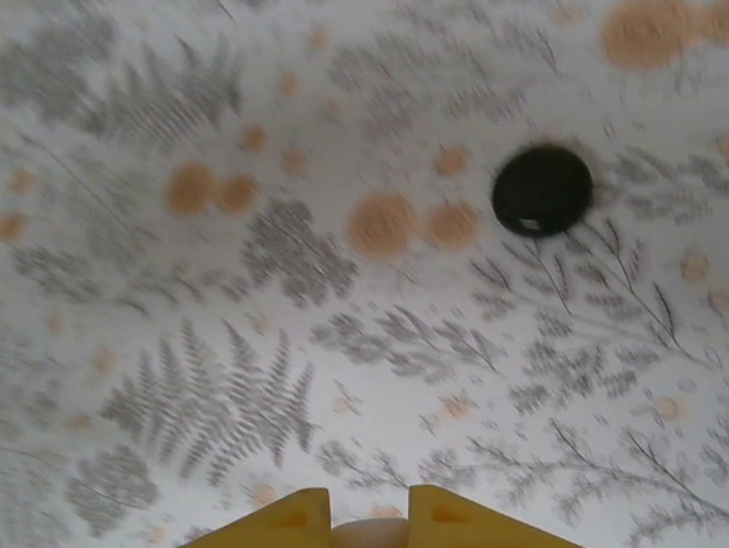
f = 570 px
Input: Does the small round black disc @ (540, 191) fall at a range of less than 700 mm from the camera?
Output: yes
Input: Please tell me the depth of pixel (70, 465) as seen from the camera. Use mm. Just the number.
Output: 370
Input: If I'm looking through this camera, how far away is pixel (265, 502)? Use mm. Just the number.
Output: 313
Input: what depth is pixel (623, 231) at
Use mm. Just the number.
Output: 280
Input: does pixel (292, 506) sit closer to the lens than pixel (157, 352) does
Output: yes
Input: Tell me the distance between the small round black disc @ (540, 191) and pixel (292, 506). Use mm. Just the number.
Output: 234
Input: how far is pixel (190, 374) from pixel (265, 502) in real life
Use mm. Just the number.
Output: 93
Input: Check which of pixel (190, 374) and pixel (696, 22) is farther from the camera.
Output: pixel (190, 374)
